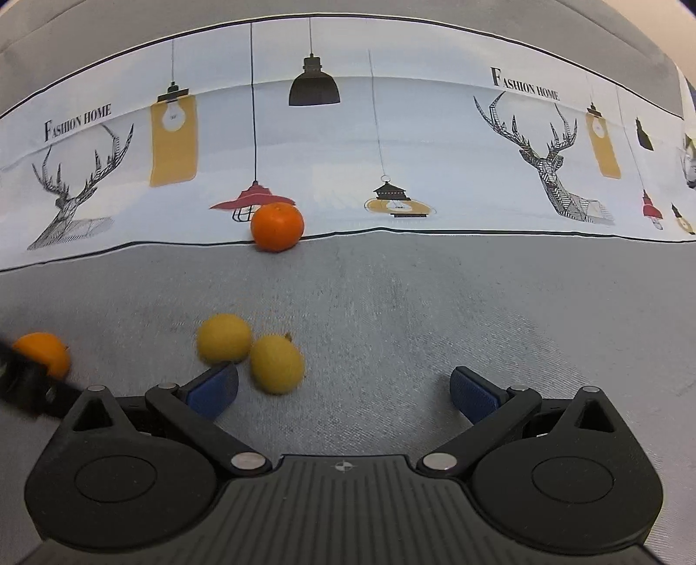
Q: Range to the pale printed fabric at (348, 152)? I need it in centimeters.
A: Close to 33.3 cm.
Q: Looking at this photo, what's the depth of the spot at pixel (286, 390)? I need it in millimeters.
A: It's about 139 mm away.
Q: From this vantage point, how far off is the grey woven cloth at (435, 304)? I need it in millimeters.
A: The grey woven cloth at (435, 304) sits about 190 mm away.
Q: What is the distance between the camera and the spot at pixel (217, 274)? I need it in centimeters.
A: Maybe 20.6 cm.
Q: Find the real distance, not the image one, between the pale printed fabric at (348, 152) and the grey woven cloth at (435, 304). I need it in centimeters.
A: roughly 22.0 cm
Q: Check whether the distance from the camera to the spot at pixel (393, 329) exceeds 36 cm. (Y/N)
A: N
